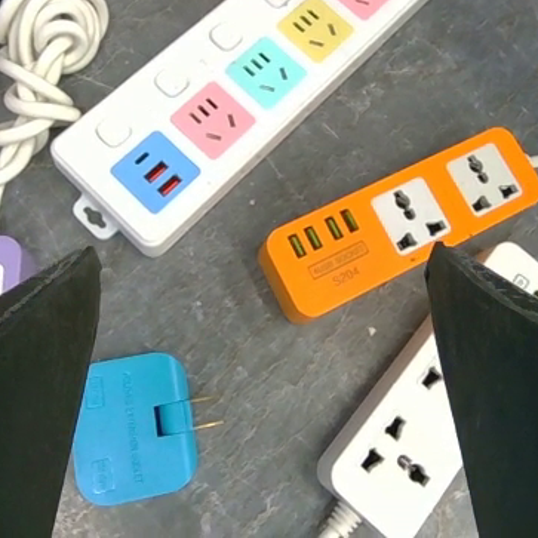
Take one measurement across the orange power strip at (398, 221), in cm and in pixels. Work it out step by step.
Physical size ≈ 16.2 cm
Endpoints: (271, 285), (527, 157)
Size in pixels = √((527 - 271)² + (285 - 157)²) = 286 px
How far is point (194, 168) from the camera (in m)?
0.333
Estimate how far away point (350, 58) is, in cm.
36.9
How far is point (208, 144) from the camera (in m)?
0.339
